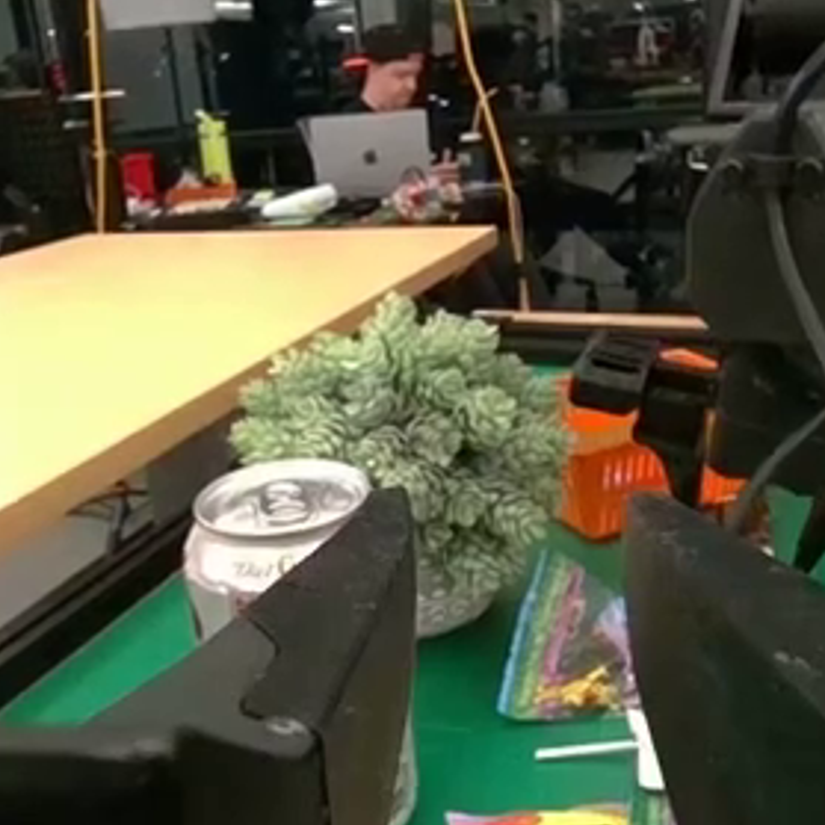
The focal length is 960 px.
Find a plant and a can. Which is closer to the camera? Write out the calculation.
Plant: at (400, 400), depth ≈ 39.2 cm
Can: at (273, 507), depth ≈ 29.4 cm
Depths: 29.4 < 39.2
Closer to the camera: can
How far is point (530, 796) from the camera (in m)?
0.336
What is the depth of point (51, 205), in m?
2.391
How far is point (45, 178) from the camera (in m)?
2.388
